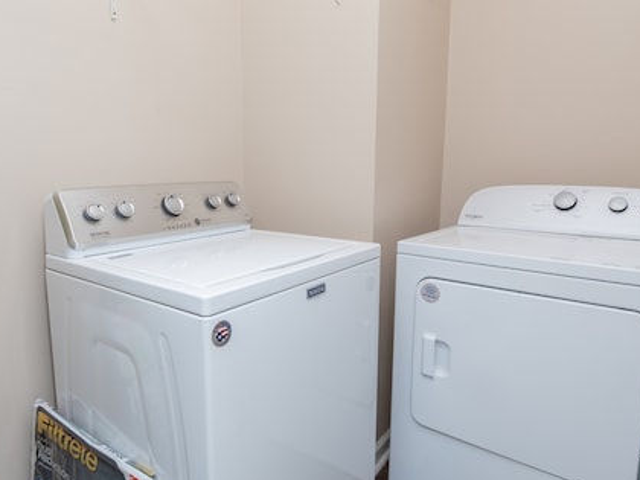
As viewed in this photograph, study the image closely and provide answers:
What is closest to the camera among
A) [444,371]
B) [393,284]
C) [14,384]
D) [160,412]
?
[160,412]

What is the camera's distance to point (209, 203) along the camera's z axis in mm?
1495

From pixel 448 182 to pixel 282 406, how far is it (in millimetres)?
1437

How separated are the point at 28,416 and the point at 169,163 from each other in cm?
90

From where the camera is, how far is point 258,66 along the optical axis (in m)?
1.82

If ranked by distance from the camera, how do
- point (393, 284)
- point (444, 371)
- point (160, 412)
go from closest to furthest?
point (160, 412) < point (444, 371) < point (393, 284)

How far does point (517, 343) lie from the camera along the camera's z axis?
138 cm

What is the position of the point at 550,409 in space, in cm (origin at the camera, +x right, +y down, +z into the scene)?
(63, 46, 137)

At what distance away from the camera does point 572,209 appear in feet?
5.57

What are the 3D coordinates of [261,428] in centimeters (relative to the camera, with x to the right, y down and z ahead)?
(-14, 42, 104)

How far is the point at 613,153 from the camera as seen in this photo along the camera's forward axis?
72.8 inches

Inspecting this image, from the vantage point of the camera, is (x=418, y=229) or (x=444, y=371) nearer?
(x=444, y=371)

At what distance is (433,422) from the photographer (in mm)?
1571

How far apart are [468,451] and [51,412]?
4.12ft

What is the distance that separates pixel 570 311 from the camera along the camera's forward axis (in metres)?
1.30

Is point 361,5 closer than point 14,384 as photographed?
No

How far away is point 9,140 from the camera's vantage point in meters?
1.15

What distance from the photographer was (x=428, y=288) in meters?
1.50

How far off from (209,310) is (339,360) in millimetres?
521

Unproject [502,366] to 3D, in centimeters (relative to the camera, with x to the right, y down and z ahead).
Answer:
(52, 36, 141)

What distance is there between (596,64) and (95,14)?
1775 millimetres

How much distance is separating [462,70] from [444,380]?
1.33m

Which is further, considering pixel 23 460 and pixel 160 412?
pixel 23 460
